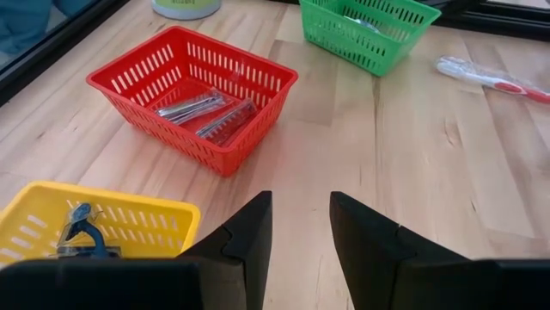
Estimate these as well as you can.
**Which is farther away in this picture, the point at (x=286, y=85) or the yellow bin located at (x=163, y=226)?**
The point at (x=286, y=85), I'd say.

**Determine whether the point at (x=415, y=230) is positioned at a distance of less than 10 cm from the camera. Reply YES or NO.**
NO.

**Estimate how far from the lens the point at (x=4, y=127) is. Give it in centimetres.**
I'd estimate 26.9 cm.

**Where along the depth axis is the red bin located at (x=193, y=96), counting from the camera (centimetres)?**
Roughly 30.6 cm from the viewpoint.

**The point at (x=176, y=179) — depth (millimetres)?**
Maybe 245 mm.

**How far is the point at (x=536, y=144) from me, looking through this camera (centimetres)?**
I'd say 29.6 cm.

